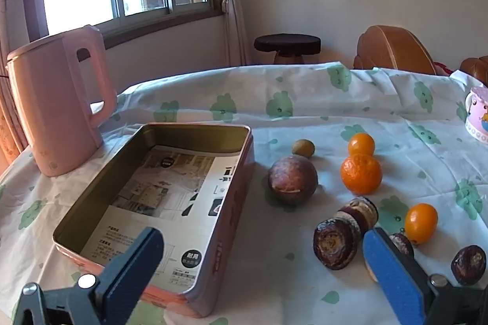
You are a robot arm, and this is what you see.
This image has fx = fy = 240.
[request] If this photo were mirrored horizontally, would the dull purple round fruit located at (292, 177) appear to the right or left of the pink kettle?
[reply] left
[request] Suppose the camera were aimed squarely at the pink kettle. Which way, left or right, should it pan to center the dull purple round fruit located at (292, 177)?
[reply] right
